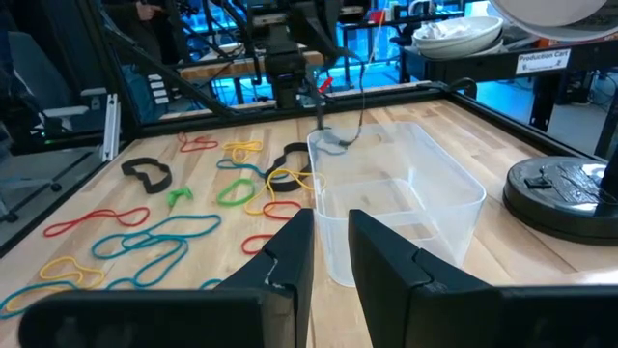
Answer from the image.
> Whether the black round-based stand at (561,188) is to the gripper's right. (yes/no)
Yes
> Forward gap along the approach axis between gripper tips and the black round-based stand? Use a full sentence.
The approach depth from the fingertips to the black round-based stand is about 199 mm.
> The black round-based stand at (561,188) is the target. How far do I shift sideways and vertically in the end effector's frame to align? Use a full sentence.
To center the black round-based stand at (561,188) on the tool axis, the gripper moves 250 mm to the right and 72 mm down.
